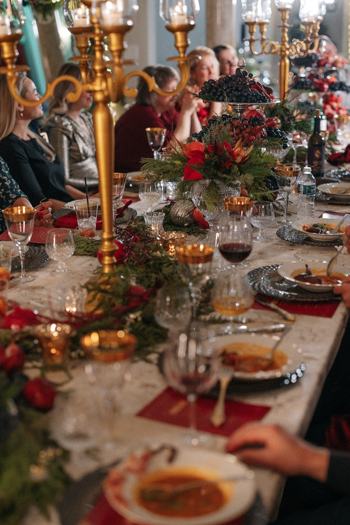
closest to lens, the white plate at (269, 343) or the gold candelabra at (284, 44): The white plate.
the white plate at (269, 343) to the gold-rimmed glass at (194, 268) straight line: 0.33 m.
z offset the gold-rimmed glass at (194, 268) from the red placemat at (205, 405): 0.40 m.
